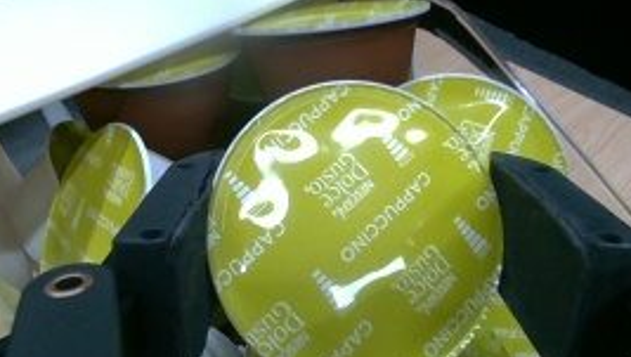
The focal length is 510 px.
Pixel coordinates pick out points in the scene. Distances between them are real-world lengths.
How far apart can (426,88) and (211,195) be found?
0.06 m

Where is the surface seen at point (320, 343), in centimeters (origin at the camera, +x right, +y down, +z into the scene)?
(0.1, 2.3, 7.4)

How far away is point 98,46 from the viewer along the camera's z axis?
4.65 inches

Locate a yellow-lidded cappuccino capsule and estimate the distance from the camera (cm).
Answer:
(350, 232), 7.6 cm

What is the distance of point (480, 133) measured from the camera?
0.12 m

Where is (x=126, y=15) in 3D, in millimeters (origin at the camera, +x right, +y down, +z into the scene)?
(-48, -41, 128)

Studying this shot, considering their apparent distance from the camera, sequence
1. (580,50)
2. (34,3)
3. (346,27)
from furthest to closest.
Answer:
1. (580,50)
2. (34,3)
3. (346,27)

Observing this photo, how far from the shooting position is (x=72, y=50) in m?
0.12

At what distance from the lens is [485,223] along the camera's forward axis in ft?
0.27

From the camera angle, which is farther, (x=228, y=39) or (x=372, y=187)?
(x=228, y=39)

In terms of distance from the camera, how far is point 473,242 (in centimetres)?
8.0

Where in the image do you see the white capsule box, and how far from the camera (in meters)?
(100, 8), 0.131 meters

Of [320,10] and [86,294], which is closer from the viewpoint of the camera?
[86,294]

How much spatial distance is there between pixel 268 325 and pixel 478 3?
1.88 meters

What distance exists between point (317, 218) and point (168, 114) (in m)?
0.07

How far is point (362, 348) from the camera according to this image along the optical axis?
7.4cm

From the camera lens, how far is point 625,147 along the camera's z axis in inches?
17.16

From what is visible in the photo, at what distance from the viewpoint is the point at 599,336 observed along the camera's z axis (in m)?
0.07
